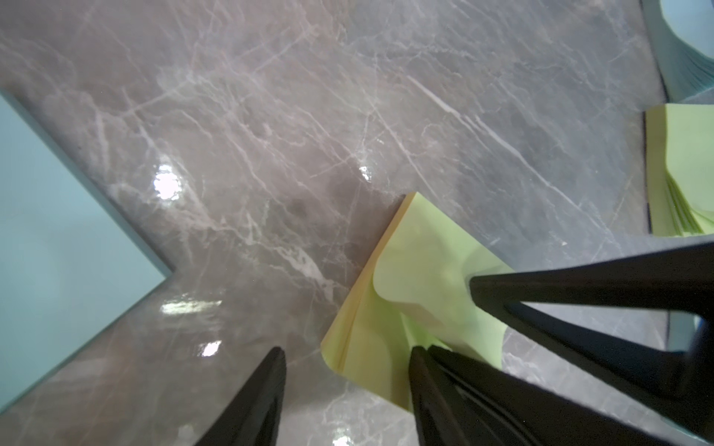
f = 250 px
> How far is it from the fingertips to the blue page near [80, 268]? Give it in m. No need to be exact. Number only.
0.10
